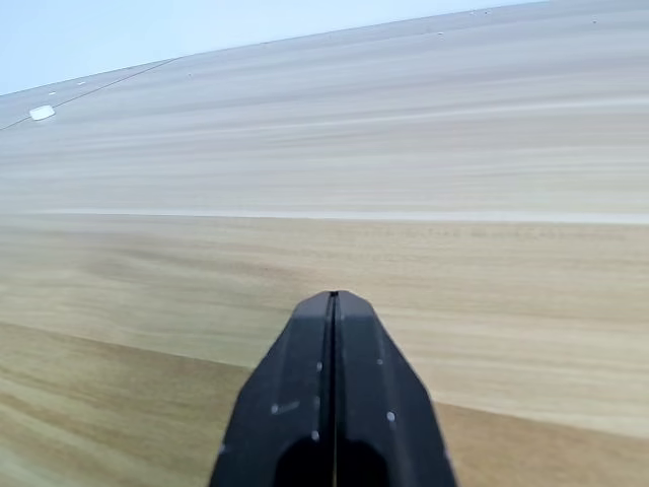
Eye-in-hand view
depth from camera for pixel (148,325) 12.9 cm
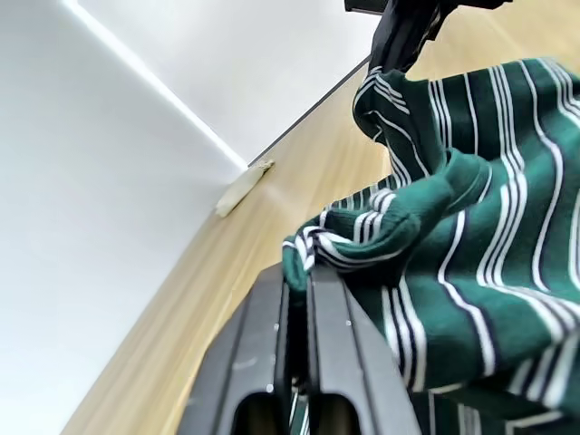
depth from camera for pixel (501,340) 7.3 cm
